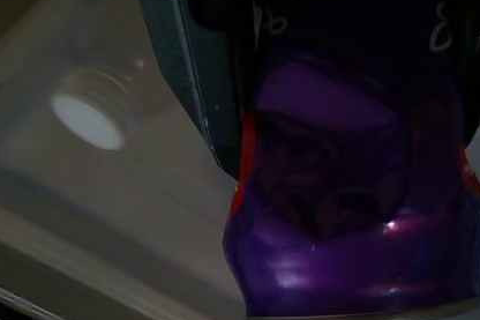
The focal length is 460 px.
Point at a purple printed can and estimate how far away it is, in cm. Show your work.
Location: (358, 222)
Edges: (244, 138), (462, 138)
Span in the image = 462 - 244 = 218 px
Physical span ≈ 3.5 cm
Depth = focal length * physical span / span in the image = 460 * 3.5 / 218 = 7.4 cm
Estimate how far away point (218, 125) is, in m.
0.080
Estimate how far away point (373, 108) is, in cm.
7.0
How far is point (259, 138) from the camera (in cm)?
7.5
